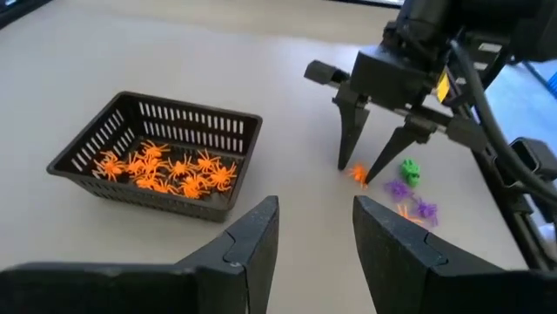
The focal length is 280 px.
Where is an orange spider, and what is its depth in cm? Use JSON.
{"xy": [110, 167], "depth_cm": 26.9}
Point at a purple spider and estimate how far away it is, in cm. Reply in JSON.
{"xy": [397, 187], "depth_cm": 30.6}
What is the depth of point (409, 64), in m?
0.214
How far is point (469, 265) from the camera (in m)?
0.056
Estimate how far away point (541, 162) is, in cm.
27.4
